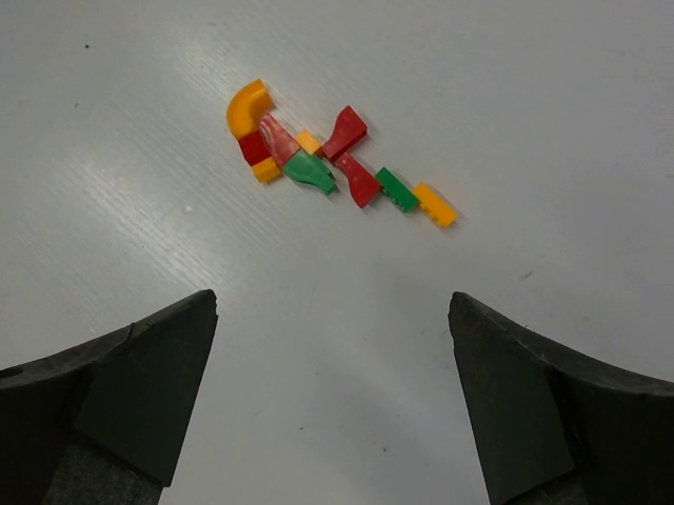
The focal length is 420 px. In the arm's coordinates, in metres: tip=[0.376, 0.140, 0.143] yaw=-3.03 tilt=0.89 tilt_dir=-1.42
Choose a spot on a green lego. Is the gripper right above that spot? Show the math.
Green lego: at (394, 188)
Spot straight below the gripper: (348, 281)
Offset right in the picture ≈ 0.030 m
Offset up in the picture ≈ 0.059 m
Picture right, in the arm's axes = (cos(yaw), sin(yaw)) = (cos(-3.03), sin(-3.03)) = (-0.994, -0.111)
Picture up, in the arm's axes = (-sin(yaw), cos(yaw)) = (0.111, -0.994)
Move = offset right × picture right + offset up × picture up = 0.030 × (-0.994, -0.111) + 0.059 × (0.111, -0.994) = (-0.023, -0.062) m
Goal = tip + move = (0.376, 0.140) + (-0.023, -0.062) = (0.353, 0.078) m
Distance to move = √((-0.023)² + (-0.062)²) = 0.066 m
Lined up (within 0.02 m)? 0.066 ≥ 0.02, so no
